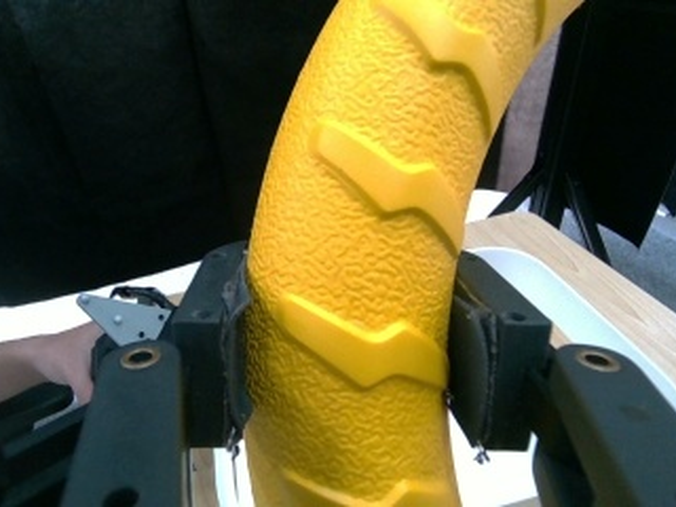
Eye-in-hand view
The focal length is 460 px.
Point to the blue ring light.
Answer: Not visible
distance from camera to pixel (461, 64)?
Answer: ~2.9 inches
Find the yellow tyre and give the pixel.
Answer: (362, 277)
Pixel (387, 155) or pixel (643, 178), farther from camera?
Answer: Pixel (643, 178)
